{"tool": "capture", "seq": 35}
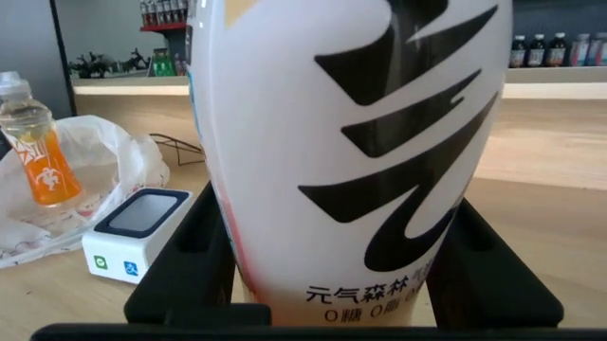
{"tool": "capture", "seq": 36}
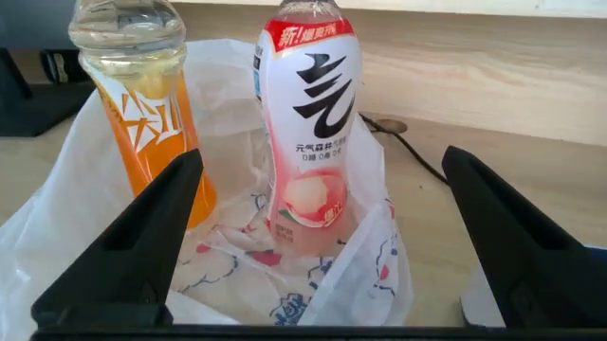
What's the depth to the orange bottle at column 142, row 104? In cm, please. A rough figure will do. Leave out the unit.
21
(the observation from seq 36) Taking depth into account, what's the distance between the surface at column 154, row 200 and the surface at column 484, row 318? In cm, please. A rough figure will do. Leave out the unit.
20
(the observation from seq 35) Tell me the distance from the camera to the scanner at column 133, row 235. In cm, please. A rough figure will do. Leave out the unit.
36
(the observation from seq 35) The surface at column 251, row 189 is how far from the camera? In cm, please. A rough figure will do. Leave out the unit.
6
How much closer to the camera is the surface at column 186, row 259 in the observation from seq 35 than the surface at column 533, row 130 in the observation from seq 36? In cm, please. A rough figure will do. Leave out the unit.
36
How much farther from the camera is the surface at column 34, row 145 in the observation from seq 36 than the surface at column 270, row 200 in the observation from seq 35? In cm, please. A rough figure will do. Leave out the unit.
38
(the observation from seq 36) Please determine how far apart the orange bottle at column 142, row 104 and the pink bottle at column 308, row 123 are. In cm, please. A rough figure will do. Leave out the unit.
11
